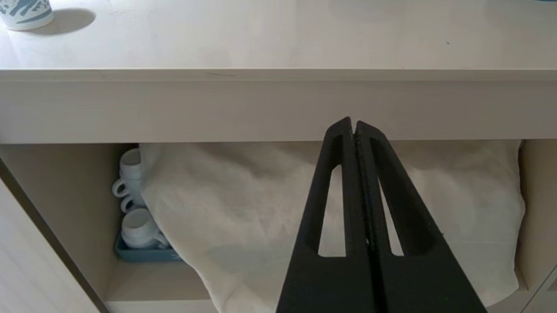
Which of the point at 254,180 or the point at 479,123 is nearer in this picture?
the point at 479,123

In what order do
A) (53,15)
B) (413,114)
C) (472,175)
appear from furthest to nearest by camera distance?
(472,175) → (53,15) → (413,114)

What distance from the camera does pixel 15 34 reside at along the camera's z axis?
0.49 meters

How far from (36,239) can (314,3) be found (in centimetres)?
52.1

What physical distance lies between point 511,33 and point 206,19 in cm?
36.9

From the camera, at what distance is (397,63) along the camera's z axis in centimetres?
41.6

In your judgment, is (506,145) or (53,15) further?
(506,145)

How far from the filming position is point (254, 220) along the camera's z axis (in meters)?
0.74

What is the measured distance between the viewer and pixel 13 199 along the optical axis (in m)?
0.57

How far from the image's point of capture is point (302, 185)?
2.294ft

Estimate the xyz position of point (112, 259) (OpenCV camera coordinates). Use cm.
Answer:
(-31.3, 19.6, 81.0)

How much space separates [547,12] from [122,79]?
531 mm

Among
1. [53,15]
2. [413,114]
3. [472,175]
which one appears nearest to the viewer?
[413,114]

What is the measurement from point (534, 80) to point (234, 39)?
1.094 feet

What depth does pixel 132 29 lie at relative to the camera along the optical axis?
0.49m

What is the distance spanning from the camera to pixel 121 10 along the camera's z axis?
20.96 inches

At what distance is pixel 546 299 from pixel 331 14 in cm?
68.8

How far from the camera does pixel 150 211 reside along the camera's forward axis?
2.493ft

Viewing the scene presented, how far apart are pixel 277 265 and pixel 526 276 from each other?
479 mm

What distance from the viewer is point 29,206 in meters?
0.60

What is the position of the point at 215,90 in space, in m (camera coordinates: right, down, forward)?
(-0.065, -0.071, 0.440)

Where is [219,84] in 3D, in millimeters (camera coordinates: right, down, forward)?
(-60, -76, 435)

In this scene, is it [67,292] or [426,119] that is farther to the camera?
[67,292]
